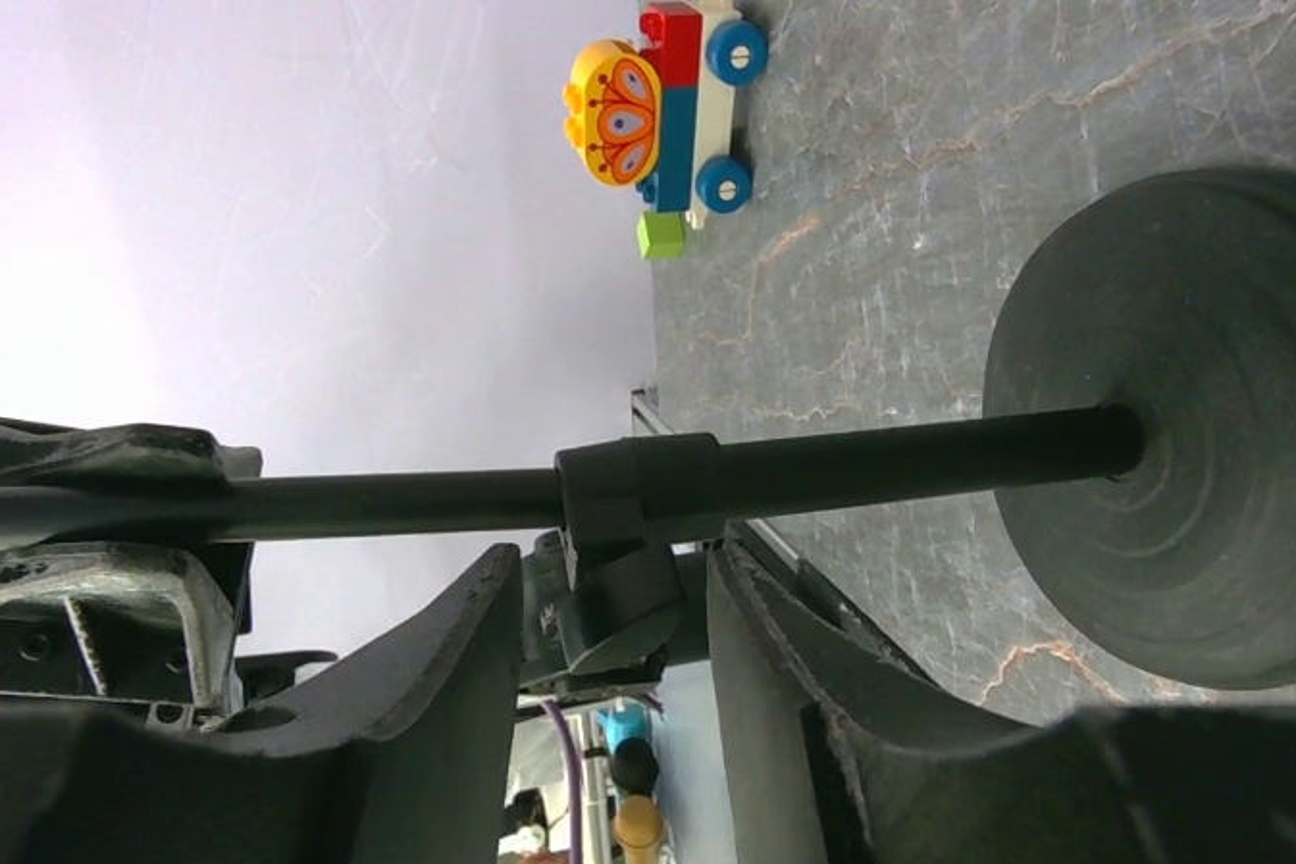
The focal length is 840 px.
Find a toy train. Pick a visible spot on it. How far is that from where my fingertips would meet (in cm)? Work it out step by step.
Where the fingertips would meet: at (614, 558), depth ~ 15.0 cm
Toy train: at (653, 91), depth ~ 39.8 cm
Ahead = object depth - fingertip depth = 39.8 - 15.0 = 24.8 cm
Right of the fingertips ~ 1.6 cm
Down from the fingertips ~ -19.6 cm
Straight-line distance = sqrt(ahead**2 + right**2 + down**2) = sqrt(24.8**2 + 1.6**2 + (-19.6)**2) = 31.7 cm
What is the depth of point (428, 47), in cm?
62.5
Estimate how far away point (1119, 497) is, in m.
0.190
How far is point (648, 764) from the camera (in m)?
0.841
